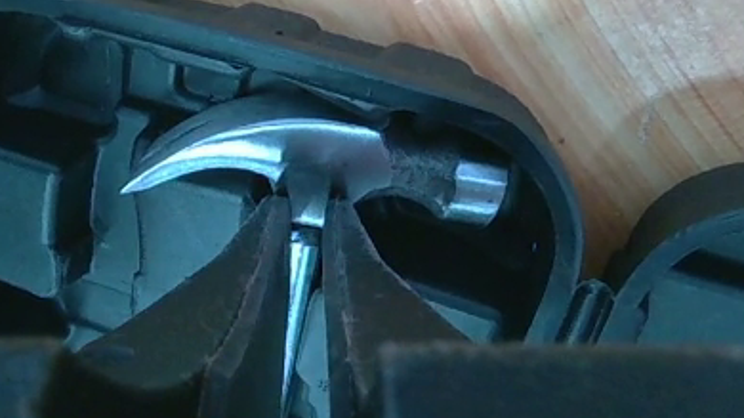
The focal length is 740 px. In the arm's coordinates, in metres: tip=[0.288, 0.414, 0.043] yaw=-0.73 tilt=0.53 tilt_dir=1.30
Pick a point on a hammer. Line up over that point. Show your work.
Hammer: pixel (317, 155)
Where the gripper would land: (307, 218)
Offset right in the picture ≈ 0.001 m
Offset up in the picture ≈ 0.013 m
Picture right, in the arm's axes = (cos(yaw), sin(yaw)) = (cos(-0.73), sin(-0.73)) = (0.745, -0.667)
Picture up, in the arm's axes = (-sin(yaw), cos(yaw)) = (0.667, 0.745)
Move = offset right * picture right + offset up * picture up = 0.001 * (0.745, -0.667) + 0.013 * (0.667, 0.745) = (0.009, 0.009) m
Target = tip + move = (0.288, 0.414) + (0.009, 0.009) = (0.297, 0.423) m
Distance to move = sqrt(0.009^2 + 0.009^2) = 0.013 m
Lined up to begin with (within 0.02 m)? 0.013 < 0.02, so yes
